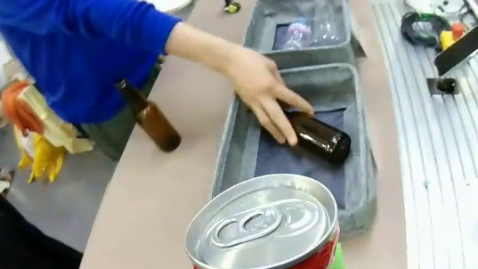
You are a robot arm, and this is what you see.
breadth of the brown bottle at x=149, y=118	49 millimetres
